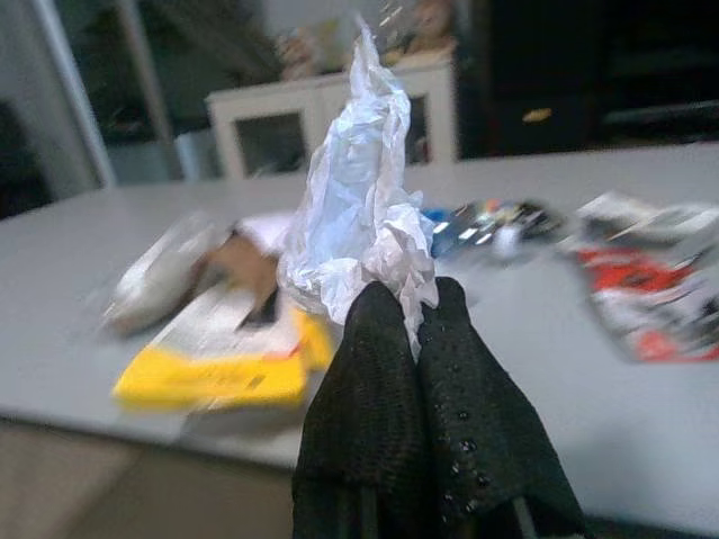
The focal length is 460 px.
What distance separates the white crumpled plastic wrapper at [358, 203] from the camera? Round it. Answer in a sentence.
Its depth is about 0.13 m.
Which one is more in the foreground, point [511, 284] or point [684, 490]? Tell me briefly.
Should be point [684, 490].
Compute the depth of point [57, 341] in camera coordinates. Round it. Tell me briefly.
Estimated at 0.38 m.
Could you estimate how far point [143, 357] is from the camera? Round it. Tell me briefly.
Around 0.27 m.
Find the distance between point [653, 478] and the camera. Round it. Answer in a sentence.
It's roughly 0.20 m from the lens.
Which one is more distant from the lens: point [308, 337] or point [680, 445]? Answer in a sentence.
Point [308, 337] sits farther back.
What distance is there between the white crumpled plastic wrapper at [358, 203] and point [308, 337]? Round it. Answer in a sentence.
That's roughly 0.15 m.
